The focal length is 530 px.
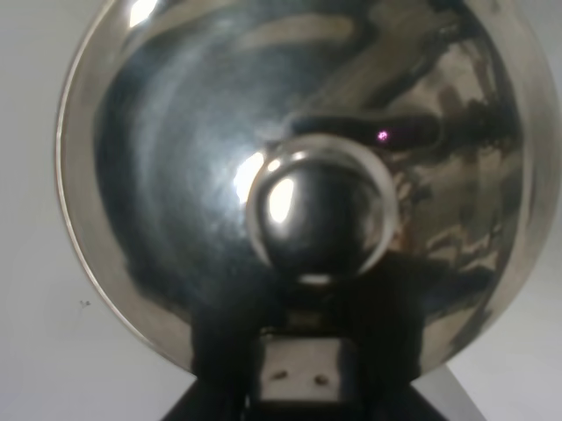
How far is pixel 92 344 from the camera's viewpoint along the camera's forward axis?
0.295 metres

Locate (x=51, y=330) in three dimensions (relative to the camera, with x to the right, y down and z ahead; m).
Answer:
(-0.124, 0.067, 0.295)

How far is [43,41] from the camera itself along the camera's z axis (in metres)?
0.268

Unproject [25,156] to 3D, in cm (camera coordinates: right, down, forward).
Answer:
(-13.2, -2.6, 28.0)

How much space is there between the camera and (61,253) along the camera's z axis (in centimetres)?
28.8

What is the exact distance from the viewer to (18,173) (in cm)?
28.1

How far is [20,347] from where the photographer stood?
11.63 inches

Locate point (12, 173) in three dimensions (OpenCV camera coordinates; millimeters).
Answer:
(-139, -18, 281)

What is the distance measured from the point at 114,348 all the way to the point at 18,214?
0.088 m

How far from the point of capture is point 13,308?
294 mm

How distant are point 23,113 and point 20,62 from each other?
0.083ft

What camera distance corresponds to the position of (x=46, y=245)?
288 millimetres

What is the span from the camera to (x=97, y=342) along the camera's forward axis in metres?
0.295

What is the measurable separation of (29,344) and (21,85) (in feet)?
0.455

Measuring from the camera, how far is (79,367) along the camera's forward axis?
0.295m

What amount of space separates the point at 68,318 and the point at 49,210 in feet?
0.199
